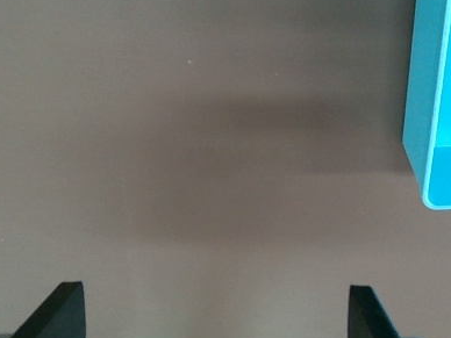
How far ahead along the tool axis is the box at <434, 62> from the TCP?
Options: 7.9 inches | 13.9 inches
7.9 inches
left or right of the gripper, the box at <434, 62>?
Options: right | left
right
